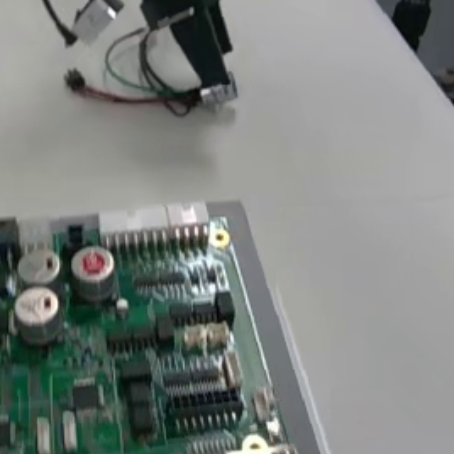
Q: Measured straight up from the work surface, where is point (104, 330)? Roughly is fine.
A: Its height is 0.15 meters.
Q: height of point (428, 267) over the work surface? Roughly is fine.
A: Its height is 0.00 meters.
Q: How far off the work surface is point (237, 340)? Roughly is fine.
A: Its height is 0.15 meters.
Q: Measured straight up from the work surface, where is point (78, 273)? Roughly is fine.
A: It's 0.16 meters up.
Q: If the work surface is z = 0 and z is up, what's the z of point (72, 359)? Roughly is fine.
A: It's 0.15 meters up.
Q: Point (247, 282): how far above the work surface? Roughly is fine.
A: Its height is 0.14 meters.
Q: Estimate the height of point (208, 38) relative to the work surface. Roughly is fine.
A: Its height is 0.08 meters.
